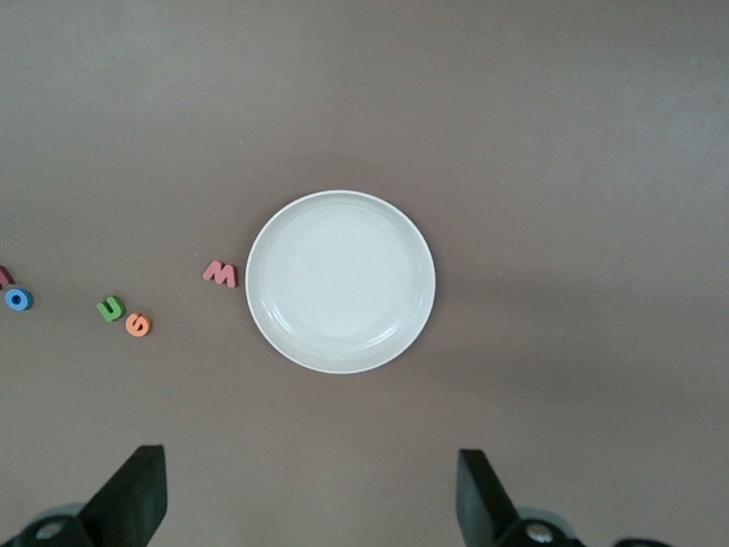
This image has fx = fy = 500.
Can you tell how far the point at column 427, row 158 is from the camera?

About 51 centimetres from the camera.

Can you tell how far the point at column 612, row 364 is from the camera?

About 57 centimetres from the camera.

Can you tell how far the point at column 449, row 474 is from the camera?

About 60 centimetres from the camera.

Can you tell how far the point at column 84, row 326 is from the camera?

About 56 centimetres from the camera.

